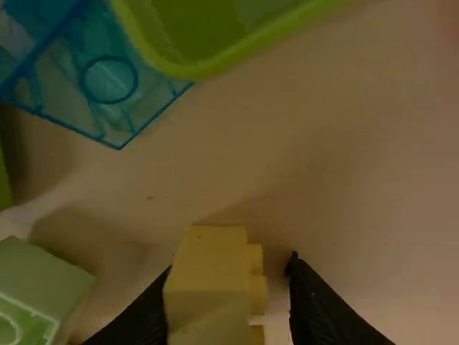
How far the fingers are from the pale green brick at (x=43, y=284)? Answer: approx. 6.0 cm
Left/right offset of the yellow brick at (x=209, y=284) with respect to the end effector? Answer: left 0.7 cm
